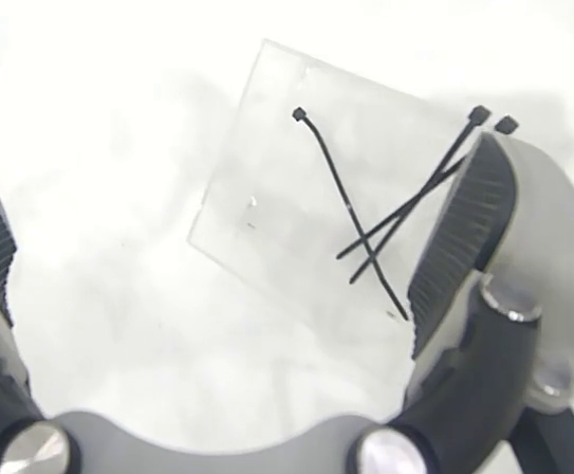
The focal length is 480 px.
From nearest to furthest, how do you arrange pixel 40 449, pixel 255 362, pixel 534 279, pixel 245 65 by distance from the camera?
1. pixel 40 449
2. pixel 534 279
3. pixel 245 65
4. pixel 255 362

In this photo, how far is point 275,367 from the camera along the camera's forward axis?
9.29 inches

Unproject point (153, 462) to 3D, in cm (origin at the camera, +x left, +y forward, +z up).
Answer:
(1.7, 6.3, -2.6)

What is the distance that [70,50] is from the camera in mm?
254

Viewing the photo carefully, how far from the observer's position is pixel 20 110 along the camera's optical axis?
0.28 metres

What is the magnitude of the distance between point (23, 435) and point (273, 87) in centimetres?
17.7

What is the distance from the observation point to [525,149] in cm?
9.9

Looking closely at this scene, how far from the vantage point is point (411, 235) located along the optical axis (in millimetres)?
199

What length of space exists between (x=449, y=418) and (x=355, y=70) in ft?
0.50

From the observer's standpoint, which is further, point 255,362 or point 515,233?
point 255,362

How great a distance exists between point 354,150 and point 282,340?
93 millimetres

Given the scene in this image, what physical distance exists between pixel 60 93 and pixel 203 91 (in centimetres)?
10.6

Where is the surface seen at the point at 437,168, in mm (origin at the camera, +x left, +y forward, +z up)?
(-56, 187, 28)

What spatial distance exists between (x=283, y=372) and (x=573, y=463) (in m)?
0.16

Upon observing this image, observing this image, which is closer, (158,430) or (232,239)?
(232,239)

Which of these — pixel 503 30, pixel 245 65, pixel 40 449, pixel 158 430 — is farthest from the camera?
pixel 158 430

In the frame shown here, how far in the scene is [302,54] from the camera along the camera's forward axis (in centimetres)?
20.1

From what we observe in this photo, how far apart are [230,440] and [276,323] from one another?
6.6 centimetres

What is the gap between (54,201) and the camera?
0.28 meters

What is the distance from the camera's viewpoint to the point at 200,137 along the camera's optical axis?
229 millimetres

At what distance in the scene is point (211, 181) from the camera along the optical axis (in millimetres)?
231

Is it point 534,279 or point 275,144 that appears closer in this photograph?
point 534,279

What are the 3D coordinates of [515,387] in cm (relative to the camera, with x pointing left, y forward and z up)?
(-3.1, 7.9, -1.9)
